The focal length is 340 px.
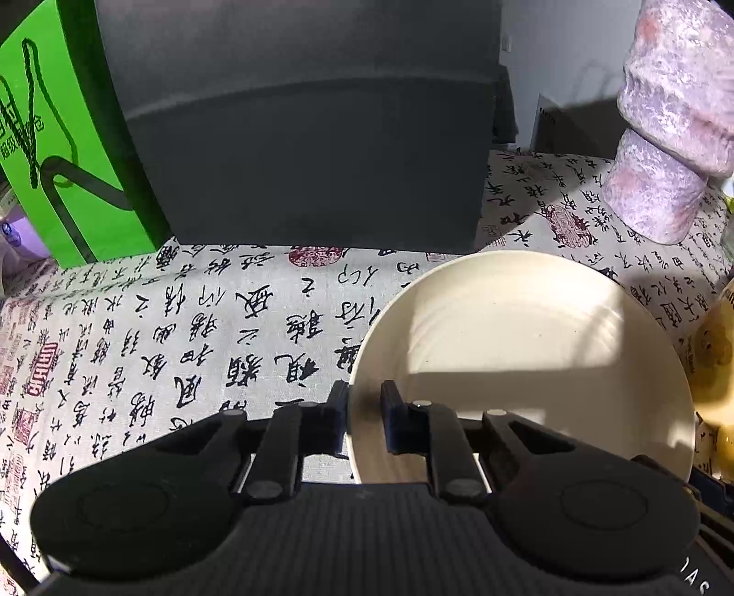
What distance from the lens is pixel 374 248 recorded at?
0.258 metres

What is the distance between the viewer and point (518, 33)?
1.037m

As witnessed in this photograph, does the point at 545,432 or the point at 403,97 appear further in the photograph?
the point at 403,97

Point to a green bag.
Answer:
[59, 136]

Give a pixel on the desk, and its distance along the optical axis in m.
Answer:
(192, 321), 0.236 m

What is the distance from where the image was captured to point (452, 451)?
0.253ft

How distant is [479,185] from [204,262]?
0.226 meters

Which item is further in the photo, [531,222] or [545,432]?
[531,222]

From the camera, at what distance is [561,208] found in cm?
28.3

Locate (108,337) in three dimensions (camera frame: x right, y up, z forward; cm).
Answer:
(-22.1, -2.7, 23.3)

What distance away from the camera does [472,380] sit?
0.190 m

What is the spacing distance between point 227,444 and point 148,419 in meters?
0.160

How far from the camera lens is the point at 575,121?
2.734 feet

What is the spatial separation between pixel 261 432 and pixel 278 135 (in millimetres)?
179

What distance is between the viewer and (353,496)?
61 millimetres

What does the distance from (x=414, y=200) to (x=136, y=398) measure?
23.8 cm

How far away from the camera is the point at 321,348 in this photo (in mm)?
213

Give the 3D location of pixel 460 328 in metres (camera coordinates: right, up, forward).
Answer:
(0.060, -0.014, 0.210)

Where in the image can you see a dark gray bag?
[312,129]
